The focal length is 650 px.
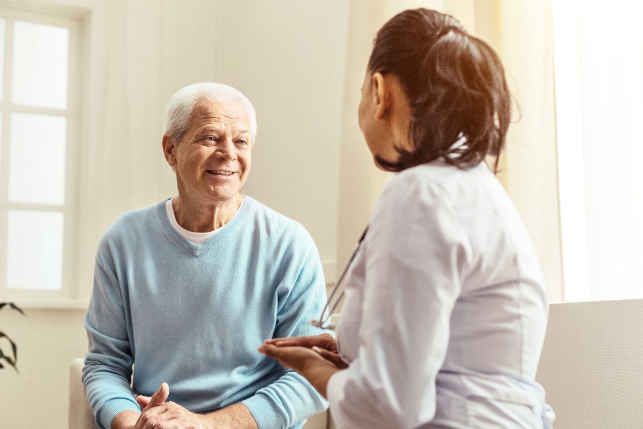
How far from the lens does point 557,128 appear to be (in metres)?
1.74

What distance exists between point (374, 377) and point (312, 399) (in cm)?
89

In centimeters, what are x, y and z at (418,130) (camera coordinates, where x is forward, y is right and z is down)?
(89, 13, -11)

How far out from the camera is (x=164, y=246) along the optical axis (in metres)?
1.72

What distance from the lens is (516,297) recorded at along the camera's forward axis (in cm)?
81

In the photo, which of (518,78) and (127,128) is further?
(127,128)

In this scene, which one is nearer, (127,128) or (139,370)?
(139,370)

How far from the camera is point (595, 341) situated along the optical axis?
4.22 ft

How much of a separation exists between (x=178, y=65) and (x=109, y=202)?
887 millimetres

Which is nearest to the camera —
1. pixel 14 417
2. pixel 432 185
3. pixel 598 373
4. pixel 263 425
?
pixel 432 185

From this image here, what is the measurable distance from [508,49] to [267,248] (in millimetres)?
838

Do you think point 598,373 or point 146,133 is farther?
point 146,133

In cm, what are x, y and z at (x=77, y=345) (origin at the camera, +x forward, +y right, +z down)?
(331, -123, 67)

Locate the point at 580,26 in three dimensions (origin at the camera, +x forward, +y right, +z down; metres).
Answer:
(1.68, 0.67, -0.48)

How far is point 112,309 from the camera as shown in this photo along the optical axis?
170 cm

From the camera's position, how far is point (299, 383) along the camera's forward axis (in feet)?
5.17

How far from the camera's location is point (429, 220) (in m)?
0.76

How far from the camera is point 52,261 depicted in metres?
3.42

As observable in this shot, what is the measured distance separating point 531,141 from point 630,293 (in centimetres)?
45

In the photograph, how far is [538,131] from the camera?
5.57ft

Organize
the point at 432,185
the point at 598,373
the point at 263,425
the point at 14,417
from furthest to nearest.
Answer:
the point at 14,417
the point at 263,425
the point at 598,373
the point at 432,185

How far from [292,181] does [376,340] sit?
2525mm

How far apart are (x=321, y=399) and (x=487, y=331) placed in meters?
0.90
